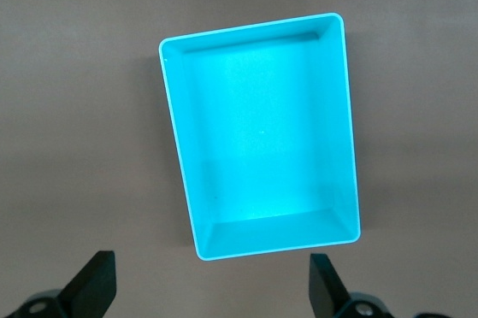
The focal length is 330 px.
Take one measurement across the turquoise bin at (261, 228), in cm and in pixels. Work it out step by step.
Physical size ≈ 23.9 cm
Opposite edges: (177, 149), (352, 126)
Apparent size = √((352 − 177)² + (149 − 126)²) = 177 px
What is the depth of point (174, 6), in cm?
52.0
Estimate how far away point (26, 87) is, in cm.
54.7
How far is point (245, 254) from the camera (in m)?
0.478
